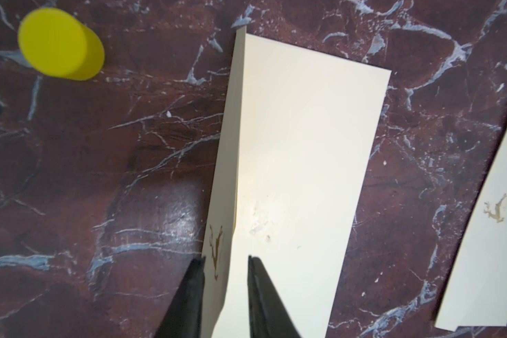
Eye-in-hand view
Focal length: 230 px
(1) Which edge of the open envelope, right or left as the camera sees it, should a person grab to hold it at the end nearest the gripper?
Solution: Left
(2) In which direction, rightward or leftward from the camera, would a sideways sweep of the yellow cap seen at 60,43 bring it into contact with the open envelope?
Solution: Rightward
(3) In the camera view, which side of the yellow cap seen at 60,43, left or right, faces toward the gripper?
Solution: Right
(4) If the camera faces along -z, as in OpenGL, which would have the larger z coordinate, the open envelope or the yellow cap seen at 60,43?
Solution: The yellow cap
(5) In a nearest-first ordering of the open envelope and the yellow cap seen at 60,43 by distance from the camera, would placing the yellow cap seen at 60,43 first be wrong or correct?
Solution: Correct
